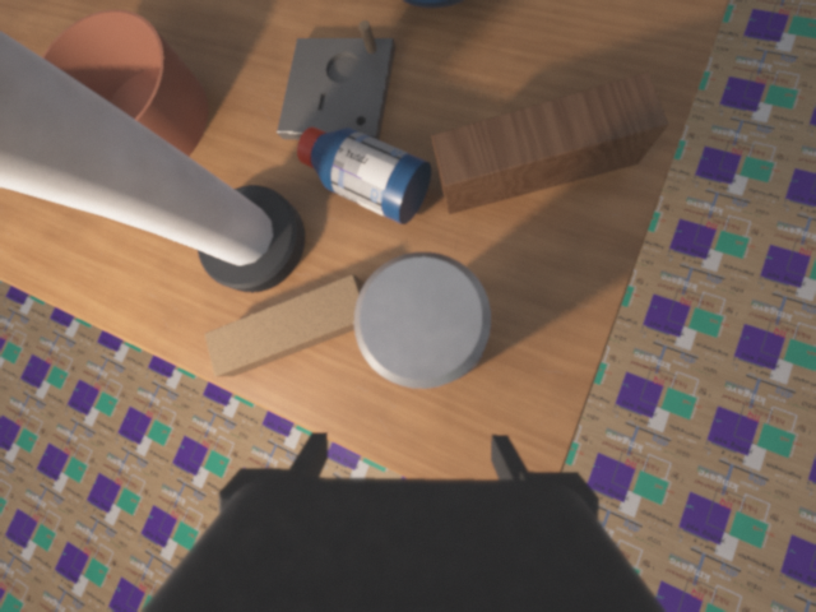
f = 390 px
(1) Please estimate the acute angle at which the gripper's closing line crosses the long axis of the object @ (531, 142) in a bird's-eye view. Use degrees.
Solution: ~12 degrees
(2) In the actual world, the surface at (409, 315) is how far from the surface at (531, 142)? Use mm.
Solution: ~160 mm
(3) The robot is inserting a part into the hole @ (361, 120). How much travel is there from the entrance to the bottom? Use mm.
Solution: ~10 mm
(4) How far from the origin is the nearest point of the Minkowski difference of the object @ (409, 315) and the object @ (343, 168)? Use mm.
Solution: ~57 mm
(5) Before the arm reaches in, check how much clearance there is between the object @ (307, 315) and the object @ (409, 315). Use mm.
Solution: ~20 mm
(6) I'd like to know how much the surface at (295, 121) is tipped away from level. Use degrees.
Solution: ~0 degrees
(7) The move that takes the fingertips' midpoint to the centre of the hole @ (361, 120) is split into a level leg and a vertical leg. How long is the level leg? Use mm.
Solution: ~245 mm
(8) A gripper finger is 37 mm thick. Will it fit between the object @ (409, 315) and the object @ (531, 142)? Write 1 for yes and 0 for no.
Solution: 1
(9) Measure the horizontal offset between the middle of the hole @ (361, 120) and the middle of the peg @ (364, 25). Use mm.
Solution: ~68 mm
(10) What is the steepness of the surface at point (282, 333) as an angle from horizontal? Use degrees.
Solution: ~0 degrees
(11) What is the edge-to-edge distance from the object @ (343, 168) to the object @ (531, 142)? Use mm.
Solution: ~5 mm
